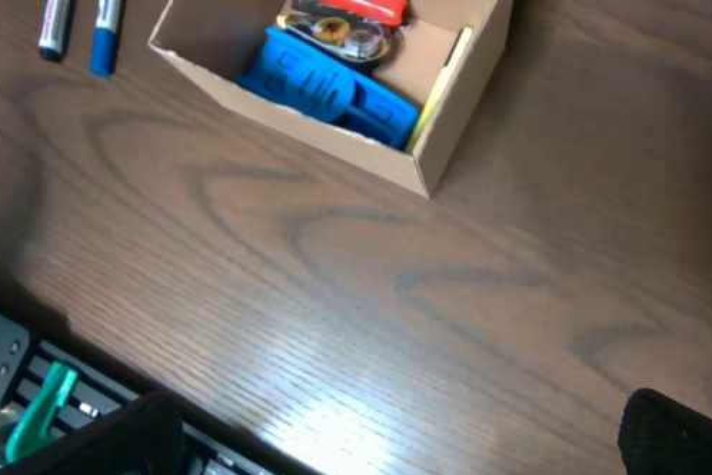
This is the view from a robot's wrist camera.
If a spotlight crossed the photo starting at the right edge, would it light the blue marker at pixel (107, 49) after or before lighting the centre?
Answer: after
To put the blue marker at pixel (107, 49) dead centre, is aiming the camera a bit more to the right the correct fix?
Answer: no
